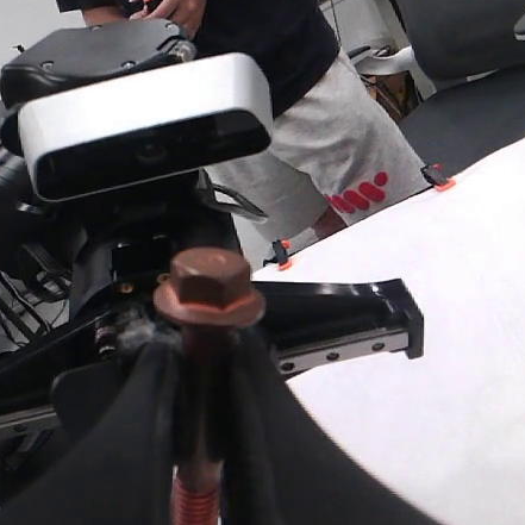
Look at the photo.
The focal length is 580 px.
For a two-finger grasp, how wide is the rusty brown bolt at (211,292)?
Close to 0.017 m.
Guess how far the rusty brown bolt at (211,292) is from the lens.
About 0.099 m.
